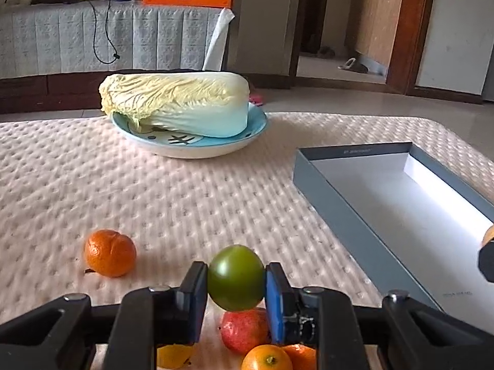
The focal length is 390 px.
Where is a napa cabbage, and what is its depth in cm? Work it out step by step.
Location: (176, 104)
Endpoints: (171, 131), (175, 73)
Size in pixels = √((175 - 171)² + (131 - 73)²) = 58 px
Actual size ≈ 7.5 cm
Depth = focal length · actual size / size in pixels = 390 · 7.5 / 58 = 50.4 cm
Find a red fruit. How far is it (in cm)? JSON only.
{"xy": [243, 330], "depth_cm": 22.6}
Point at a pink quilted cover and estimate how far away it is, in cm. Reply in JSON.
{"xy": [6, 193], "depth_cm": 36.0}
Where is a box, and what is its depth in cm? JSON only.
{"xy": [407, 214], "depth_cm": 39.4}
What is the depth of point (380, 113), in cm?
228.7
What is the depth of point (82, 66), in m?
1.64
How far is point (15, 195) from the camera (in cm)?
36.0
